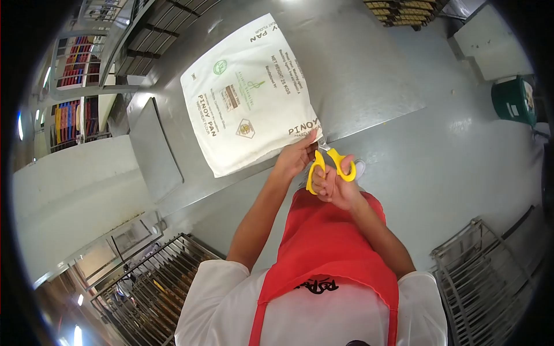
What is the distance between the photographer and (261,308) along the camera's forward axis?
19.3 cm

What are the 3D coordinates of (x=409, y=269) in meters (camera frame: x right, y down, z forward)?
(0.291, 0.204, 0.305)

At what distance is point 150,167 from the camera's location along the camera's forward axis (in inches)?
26.60

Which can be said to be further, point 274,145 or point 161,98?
point 161,98

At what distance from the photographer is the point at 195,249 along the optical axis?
238.4 cm

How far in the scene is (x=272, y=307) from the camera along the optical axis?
19.4 centimetres

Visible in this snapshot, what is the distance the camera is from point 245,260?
39.1cm

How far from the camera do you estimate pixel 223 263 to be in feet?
1.08

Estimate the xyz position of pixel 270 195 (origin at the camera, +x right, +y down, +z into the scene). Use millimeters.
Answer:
(-38, 29, 415)

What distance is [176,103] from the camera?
1.860ft

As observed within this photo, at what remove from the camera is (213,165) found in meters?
0.57

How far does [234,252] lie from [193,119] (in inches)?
18.76

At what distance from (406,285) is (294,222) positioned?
0.42 m

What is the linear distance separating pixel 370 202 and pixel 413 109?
401 millimetres

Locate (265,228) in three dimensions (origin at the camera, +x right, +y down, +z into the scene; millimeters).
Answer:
(-50, 111, 423)

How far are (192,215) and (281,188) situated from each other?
2284 millimetres

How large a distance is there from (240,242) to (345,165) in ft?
0.96

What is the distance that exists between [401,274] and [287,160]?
384 millimetres

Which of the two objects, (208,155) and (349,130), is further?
(208,155)

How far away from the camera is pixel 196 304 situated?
0.721 feet
